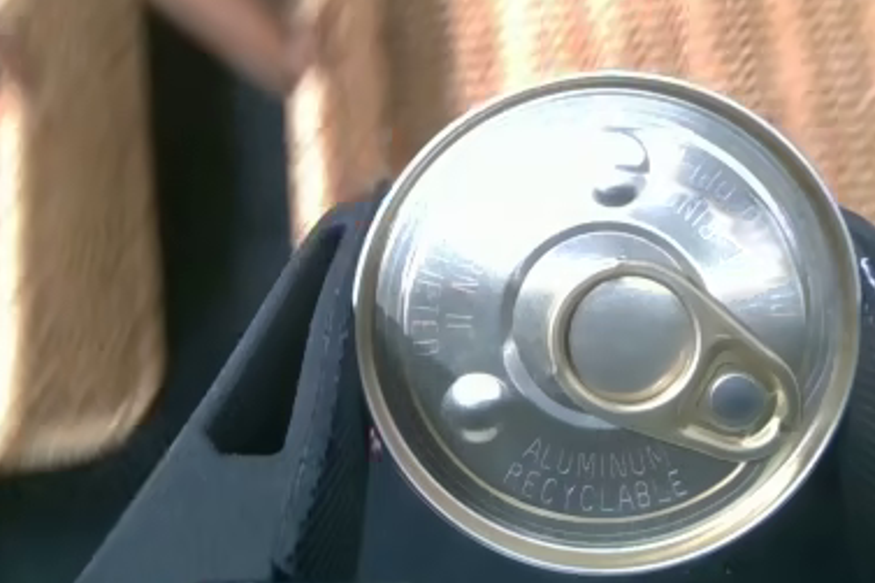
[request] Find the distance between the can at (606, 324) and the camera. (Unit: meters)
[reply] Estimated at 0.101 meters.
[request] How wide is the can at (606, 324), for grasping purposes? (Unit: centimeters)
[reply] 6.9 centimeters wide.
